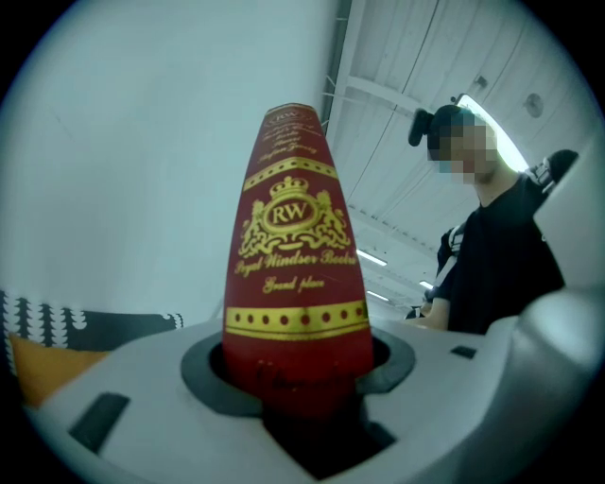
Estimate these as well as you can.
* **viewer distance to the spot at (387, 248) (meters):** 2.716
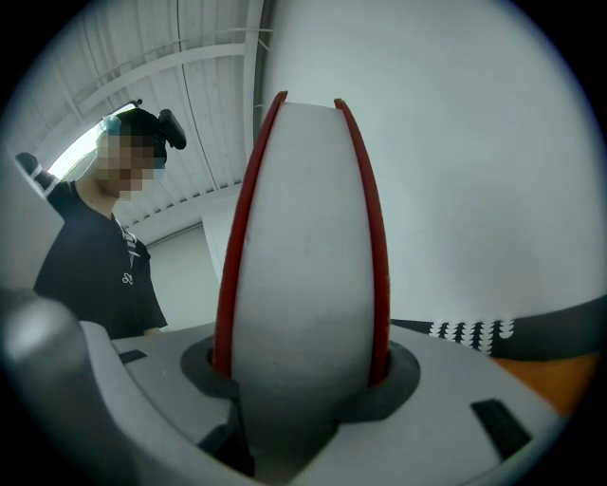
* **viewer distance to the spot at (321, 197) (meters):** 0.075
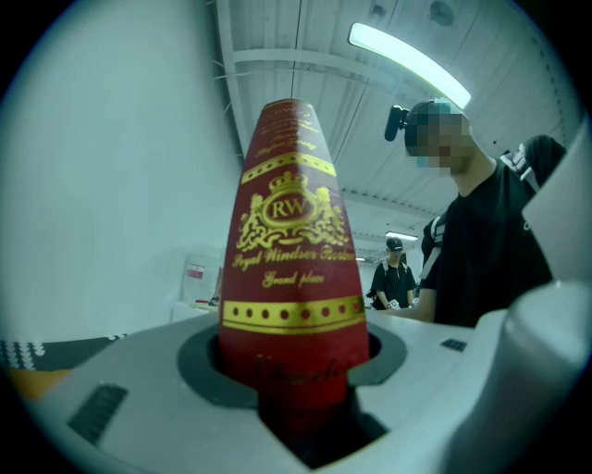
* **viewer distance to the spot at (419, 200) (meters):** 2.146
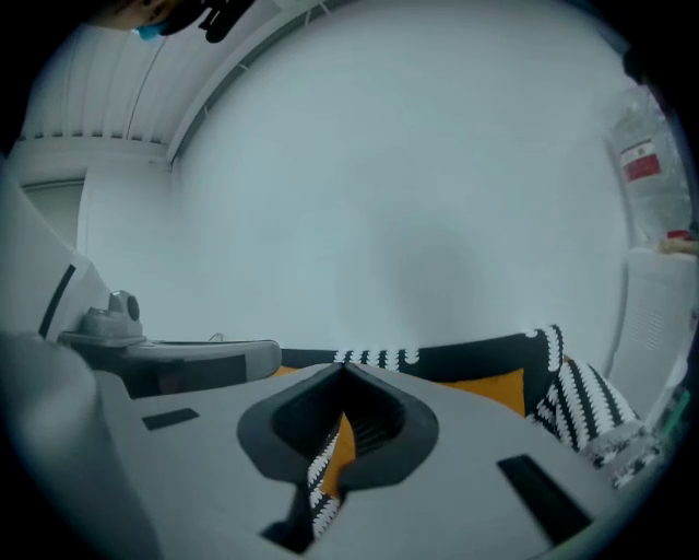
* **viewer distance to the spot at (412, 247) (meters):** 0.453
